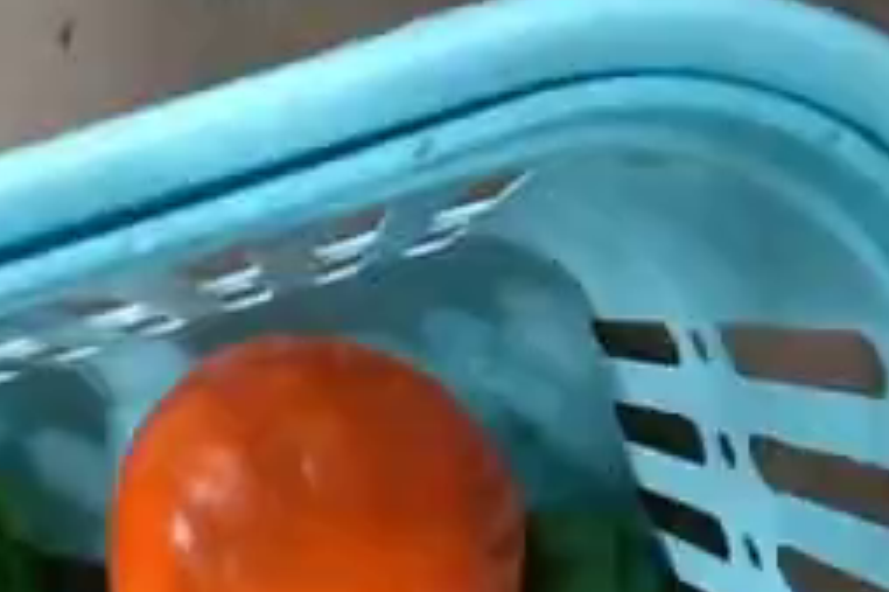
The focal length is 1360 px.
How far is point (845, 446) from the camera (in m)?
0.167
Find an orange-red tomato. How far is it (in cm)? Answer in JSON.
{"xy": [320, 523], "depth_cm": 20.4}
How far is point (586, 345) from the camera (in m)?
0.266
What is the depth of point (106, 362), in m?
0.276
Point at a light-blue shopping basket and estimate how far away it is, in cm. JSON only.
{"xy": [733, 264], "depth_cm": 17.5}
